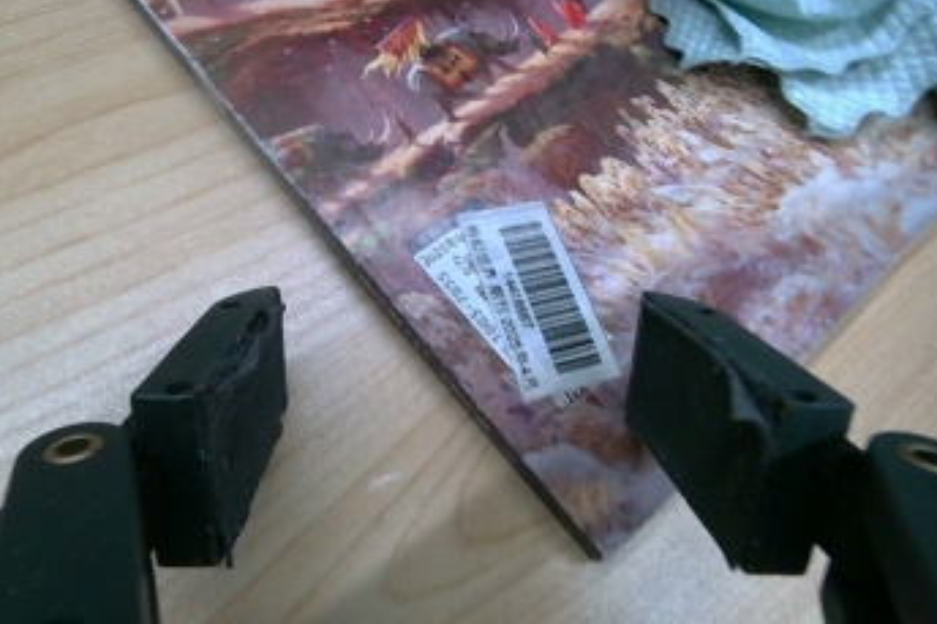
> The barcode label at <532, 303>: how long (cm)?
Estimated 3.8 cm.
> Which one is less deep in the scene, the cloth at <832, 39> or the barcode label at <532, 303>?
It looks like the barcode label is nearer.
